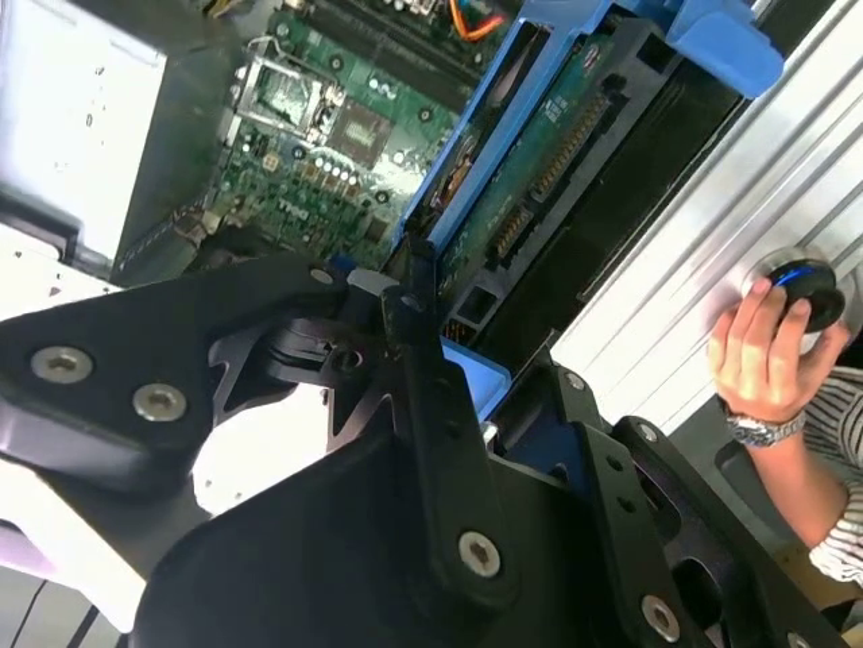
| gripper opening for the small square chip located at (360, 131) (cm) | 4.2 |
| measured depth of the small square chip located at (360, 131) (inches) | 16.4 |
